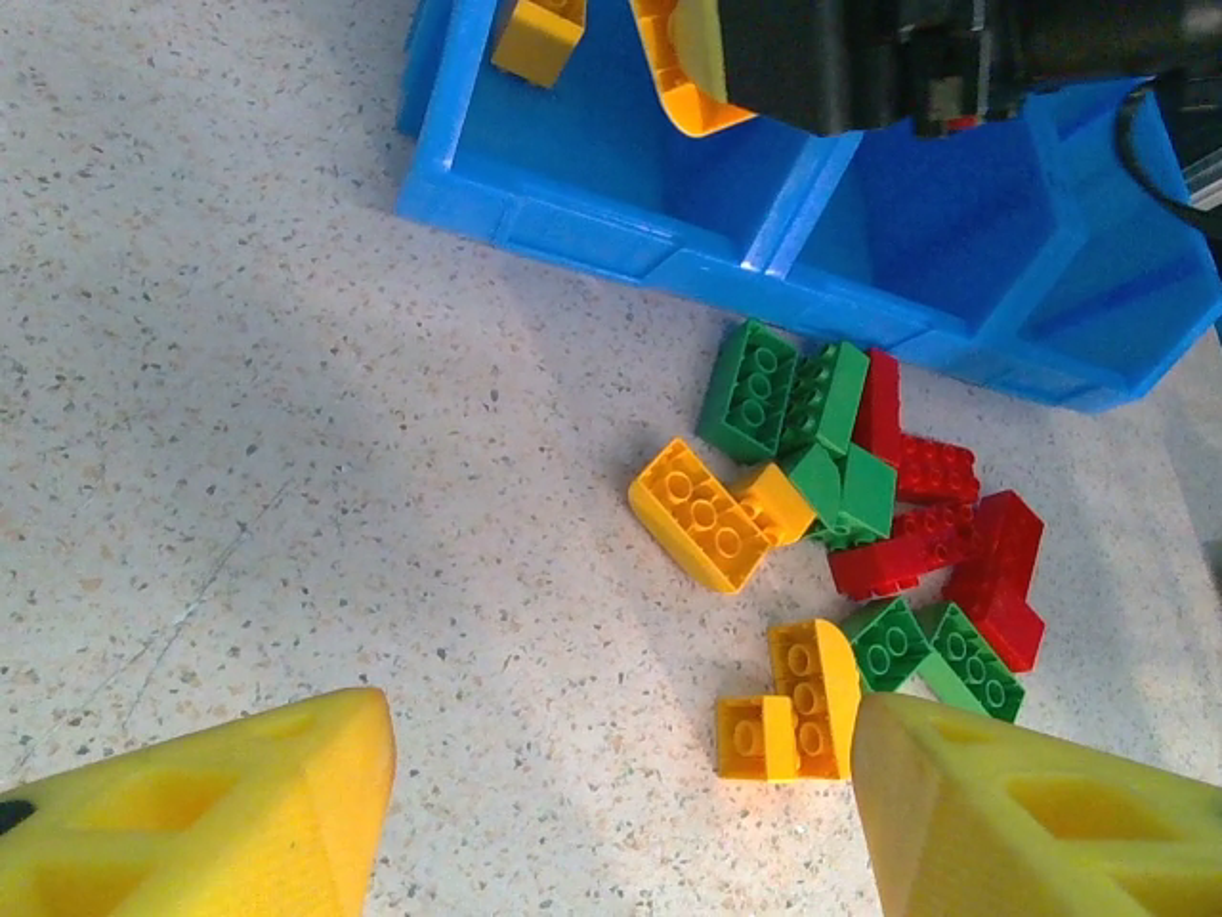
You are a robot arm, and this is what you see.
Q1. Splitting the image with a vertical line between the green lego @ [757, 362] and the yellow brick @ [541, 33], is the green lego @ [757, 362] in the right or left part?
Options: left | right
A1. right

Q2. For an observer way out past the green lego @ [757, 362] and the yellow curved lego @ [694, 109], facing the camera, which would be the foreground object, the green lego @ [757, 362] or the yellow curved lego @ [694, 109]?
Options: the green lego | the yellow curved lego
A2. the green lego

